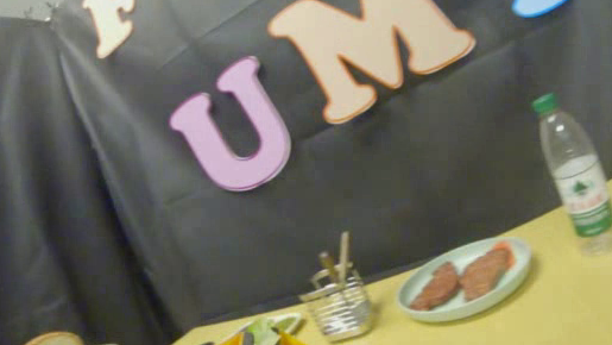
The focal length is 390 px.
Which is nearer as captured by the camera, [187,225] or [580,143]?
[580,143]

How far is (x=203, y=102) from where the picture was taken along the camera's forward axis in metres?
1.00

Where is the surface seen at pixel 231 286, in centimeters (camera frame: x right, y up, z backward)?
(-20.5, -36.3, -103.0)

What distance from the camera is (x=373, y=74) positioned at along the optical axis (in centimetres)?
83.4

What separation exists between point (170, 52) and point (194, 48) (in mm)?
86

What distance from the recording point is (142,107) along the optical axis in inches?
42.60

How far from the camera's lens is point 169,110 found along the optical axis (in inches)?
41.14

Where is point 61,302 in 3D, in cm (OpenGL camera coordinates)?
(-60.7, -37.4, -78.6)

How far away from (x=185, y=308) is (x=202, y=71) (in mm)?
773

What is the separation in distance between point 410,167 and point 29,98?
3.846 ft

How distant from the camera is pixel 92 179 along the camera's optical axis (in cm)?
107.6

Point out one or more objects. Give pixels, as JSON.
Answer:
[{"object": "pale plate", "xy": [462, 302]}, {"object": "plastic water bottle", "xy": [576, 175]}, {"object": "leafy greens", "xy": [279, 326]}]

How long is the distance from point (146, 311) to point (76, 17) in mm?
1187

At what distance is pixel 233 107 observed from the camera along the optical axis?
0.97m

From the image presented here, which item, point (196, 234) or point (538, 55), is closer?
point (538, 55)

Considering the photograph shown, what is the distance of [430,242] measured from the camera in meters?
0.84

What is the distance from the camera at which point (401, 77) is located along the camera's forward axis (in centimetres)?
81.3

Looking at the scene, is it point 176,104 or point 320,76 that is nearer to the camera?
point 320,76
